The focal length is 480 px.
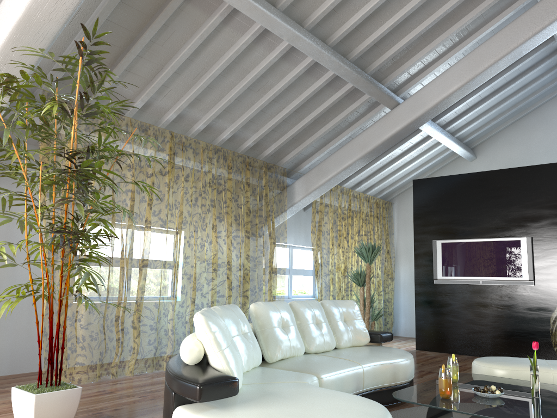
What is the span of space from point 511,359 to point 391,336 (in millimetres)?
1019

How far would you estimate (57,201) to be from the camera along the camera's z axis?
2.83m

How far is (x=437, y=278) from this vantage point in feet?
23.3

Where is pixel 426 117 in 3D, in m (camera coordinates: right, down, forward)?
(1.86, -1.15, 6.07)

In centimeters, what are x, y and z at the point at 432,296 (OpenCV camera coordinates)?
(229, 131, 718)

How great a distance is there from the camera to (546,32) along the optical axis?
529cm

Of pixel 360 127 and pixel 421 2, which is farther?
pixel 360 127

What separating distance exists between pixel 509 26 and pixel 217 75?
10.9 feet

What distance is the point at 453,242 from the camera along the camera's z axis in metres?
7.04

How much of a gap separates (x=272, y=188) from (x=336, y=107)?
4.89 meters

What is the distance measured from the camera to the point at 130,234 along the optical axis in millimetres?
15152

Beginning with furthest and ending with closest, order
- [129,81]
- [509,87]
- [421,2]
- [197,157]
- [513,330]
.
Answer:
[197,157], [509,87], [513,330], [421,2], [129,81]

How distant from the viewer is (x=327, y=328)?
402 centimetres

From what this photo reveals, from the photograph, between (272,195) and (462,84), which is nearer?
(462,84)

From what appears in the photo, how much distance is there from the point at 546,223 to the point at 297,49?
4032 mm

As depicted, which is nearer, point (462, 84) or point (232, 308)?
point (232, 308)

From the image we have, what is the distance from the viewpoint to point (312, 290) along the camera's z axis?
29.4 ft

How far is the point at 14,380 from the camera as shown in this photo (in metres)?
4.43

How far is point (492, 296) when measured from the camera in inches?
262

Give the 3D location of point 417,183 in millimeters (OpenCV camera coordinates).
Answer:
(2179, -396, 7561)

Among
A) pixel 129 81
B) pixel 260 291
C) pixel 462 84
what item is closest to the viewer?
pixel 129 81

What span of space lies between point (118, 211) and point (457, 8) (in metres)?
7.21

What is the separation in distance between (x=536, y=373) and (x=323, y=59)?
11.2ft
